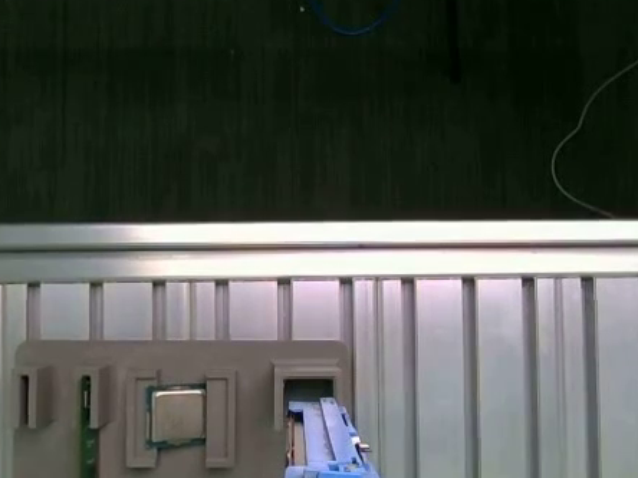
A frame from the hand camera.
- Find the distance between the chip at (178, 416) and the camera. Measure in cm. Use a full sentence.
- The distance between the lens and the chip at (178, 416) is 33.0 centimetres.
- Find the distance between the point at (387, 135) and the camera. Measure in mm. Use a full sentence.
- Relative to the camera, the point at (387, 135) sits at a depth of 1214 millimetres.
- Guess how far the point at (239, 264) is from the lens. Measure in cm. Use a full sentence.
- Seen from the camera, the point at (239, 264) lies at a depth of 36.1 centimetres.
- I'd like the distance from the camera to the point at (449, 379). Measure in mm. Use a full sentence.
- From the viewpoint of this photo, the point at (449, 379) is 361 millimetres away.
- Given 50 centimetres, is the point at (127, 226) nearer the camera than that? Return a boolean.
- True
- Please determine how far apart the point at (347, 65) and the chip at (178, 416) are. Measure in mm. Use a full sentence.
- The distance of the point at (347, 65) from the chip at (178, 416) is about 1023 millimetres.
